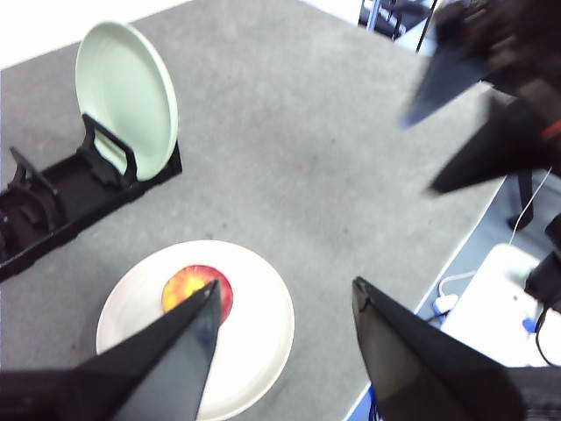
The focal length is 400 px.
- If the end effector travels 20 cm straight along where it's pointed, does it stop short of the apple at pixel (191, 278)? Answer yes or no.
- Yes.
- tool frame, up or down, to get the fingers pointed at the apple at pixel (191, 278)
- Down.
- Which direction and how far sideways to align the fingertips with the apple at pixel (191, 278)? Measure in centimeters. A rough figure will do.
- 10 cm to the left.
